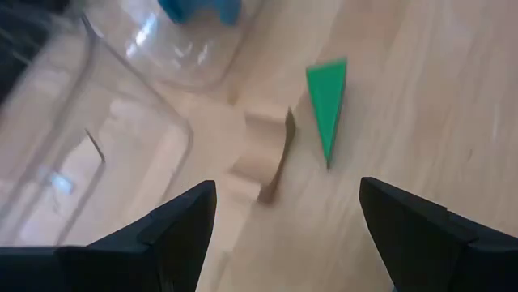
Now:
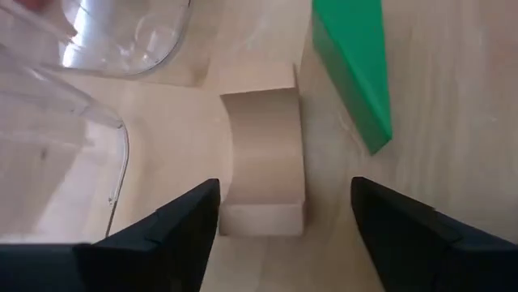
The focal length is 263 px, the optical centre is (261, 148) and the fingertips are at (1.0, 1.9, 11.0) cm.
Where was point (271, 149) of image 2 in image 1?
[263, 153]
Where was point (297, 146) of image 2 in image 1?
[279, 154]
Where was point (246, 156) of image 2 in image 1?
[248, 154]
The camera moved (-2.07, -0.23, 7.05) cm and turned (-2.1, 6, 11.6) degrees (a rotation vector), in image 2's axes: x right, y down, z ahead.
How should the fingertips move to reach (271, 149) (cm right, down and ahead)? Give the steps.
In image 1: (263, 153)
Lens distortion: small
Without the rotation = (263, 153) rotated by (2.1, -6, -11.6) degrees = (236, 146)
Shift in x = 236 - 271 = -35 px
Pixels from centre = 236 - 261 = -25 px
Depth = (focal length * move right - pixels from centre * move ahead) / shift = (263 * (-2.07) - (-25) * 7.05) / (-35) = (-544.41 - (-176.25)) / (-35) = -368.16 / (-35) = 10.5 cm
Right of the camera = (x - centre x) * depth / focal length = (271 - 261) * 10.5 / 263 = 0.4 cm
Down from the camera = (y - centre y) * depth / focal length = (149 - 148) * 10.5 / 263 = 0.0 cm
From the fingertips = (right, down, depth) - fingertips = (0.4, 0.0, 10.5) - (1.0, 1.9, 11.0) = (-0.6, -1.9, -0.5) cm
If I closed now, would that point be between the fingertips? no
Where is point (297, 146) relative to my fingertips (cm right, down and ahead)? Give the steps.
In image 1: (279, 154)
Lens distortion: small
Without the rotation = (279, 154) rotated by (2.1, -6, -11.6) degrees = (251, 143)
Shift in x = 251 - 297 = -46 px
Pixels from centre = 251 - 261 = -10 px
Depth = (focal length * move right - pixels from centre * move ahead) / shift = (263 * (-2.07) - (-10) * 7.05) / (-46) = (-544.41 - (-70.5)) / (-46) = -473.91 / (-46) = 10.3 cm
Right of the camera = (x - centre x) * depth / focal length = (297 - 261) * 10.3 / 263 = 1.4 cm
Down from the camera = (y - centre y) * depth / focal length = (146 - 148) * 10.3 / 263 = -0.1 cm
From the fingertips = (right, down, depth) - fingertips = (1.4, -0.1, 10.3) - (1.0, 1.9, 11.0) = (0.4, -2.0, -0.7) cm
If I closed now, would that point be between the fingertips? no
